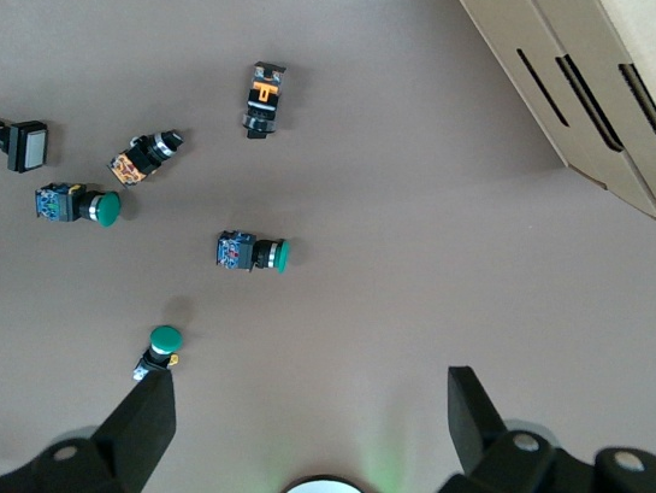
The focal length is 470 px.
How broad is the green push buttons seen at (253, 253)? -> Just about 0.040 m.
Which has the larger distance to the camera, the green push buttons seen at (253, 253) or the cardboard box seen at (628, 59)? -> I think the green push buttons.
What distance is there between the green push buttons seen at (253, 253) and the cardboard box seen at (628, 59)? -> They're about 0.405 m apart.
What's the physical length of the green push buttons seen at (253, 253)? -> I'd guess 0.081 m.
